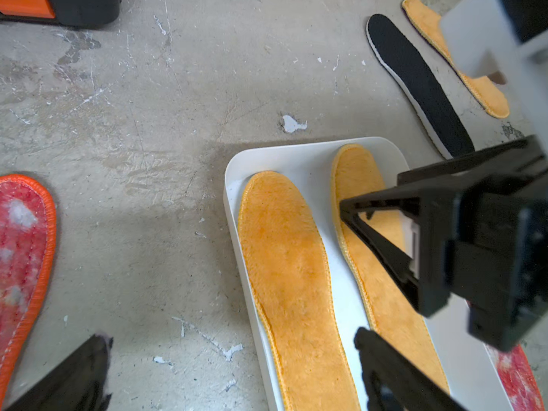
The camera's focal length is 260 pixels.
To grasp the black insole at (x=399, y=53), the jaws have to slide right.
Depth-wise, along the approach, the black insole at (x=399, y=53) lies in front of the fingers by 357 mm.
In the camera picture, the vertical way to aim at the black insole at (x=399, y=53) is up.
